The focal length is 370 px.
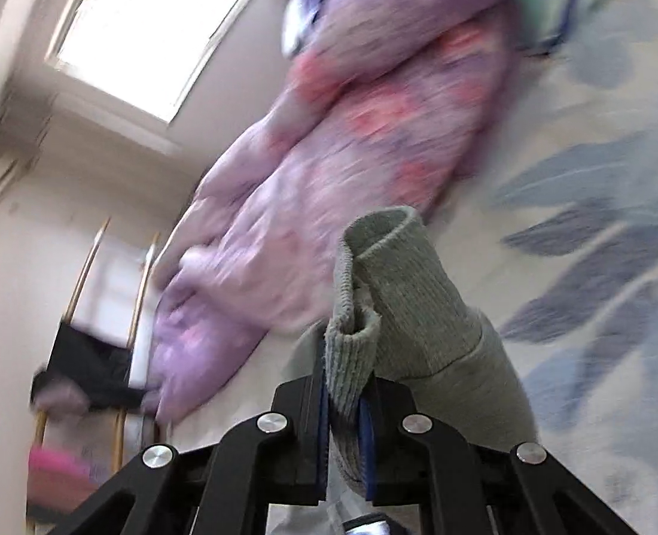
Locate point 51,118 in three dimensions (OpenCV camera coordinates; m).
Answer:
(-2.460, -1.297, 2.391)

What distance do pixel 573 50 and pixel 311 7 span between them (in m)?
1.546

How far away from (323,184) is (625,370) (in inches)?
21.49

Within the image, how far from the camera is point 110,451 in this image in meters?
1.632

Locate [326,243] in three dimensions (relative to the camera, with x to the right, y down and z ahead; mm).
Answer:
(-5, -41, 638)

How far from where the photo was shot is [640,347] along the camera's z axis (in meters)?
0.270

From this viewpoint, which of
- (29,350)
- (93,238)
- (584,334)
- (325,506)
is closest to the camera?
(584,334)

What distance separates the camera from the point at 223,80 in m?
2.634

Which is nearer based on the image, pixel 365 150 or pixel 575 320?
pixel 575 320

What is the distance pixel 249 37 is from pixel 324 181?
2.504 meters

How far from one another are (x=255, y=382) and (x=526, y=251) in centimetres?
71.7

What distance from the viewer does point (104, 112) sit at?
2.544 m

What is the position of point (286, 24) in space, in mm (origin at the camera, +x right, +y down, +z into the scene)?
(-295, -1623, 2088)

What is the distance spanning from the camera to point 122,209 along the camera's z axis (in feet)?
10.233

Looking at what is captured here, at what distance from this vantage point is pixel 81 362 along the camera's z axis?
1.740 m

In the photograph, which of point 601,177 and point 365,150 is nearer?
point 601,177

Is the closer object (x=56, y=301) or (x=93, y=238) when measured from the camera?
(x=56, y=301)

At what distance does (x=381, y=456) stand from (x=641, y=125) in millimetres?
507

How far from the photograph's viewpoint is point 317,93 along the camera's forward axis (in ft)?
2.008

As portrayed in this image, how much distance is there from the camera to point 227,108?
278.9 centimetres

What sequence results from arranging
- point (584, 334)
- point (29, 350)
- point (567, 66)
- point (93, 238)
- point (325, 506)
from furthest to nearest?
1. point (93, 238)
2. point (29, 350)
3. point (325, 506)
4. point (567, 66)
5. point (584, 334)

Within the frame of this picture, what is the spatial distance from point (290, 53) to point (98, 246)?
2.222 meters

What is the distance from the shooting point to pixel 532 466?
0.059 m
